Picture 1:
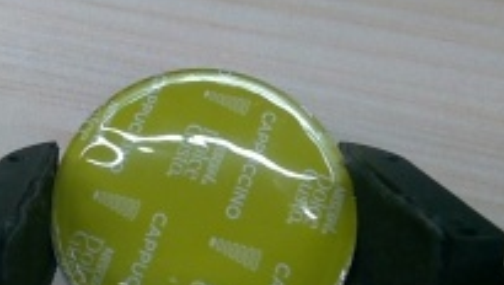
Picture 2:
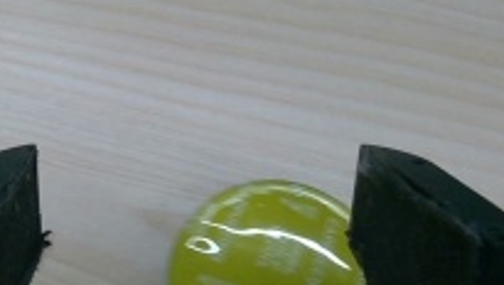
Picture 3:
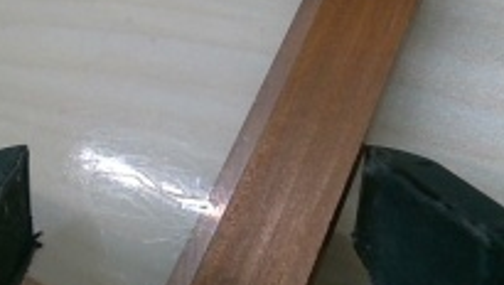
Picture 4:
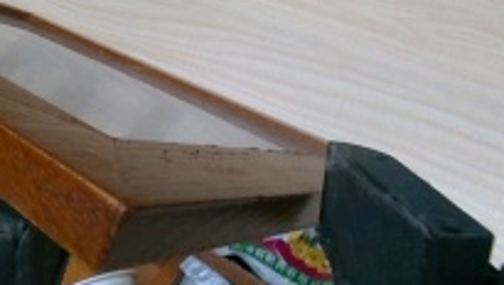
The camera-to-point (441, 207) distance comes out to 0.078 m.
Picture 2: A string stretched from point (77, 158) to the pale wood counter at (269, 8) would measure 0.092 m.
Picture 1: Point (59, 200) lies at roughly 0.085 m from the camera.
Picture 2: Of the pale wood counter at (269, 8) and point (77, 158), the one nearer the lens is point (77, 158).
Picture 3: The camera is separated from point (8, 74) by 0.168 m.
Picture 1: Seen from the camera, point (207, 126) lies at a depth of 0.089 m.
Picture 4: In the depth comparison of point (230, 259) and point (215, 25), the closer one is point (230, 259).
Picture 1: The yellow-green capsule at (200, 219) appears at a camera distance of 0.085 m.
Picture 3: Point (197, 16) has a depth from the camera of 0.159 m.
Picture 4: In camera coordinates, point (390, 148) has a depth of 0.315 m.
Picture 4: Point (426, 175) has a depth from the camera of 0.302 m.
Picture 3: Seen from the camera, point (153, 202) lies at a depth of 0.143 m.
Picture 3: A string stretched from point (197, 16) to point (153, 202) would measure 0.057 m.
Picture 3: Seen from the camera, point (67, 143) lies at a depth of 0.155 m.
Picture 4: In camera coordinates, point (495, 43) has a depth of 0.359 m.
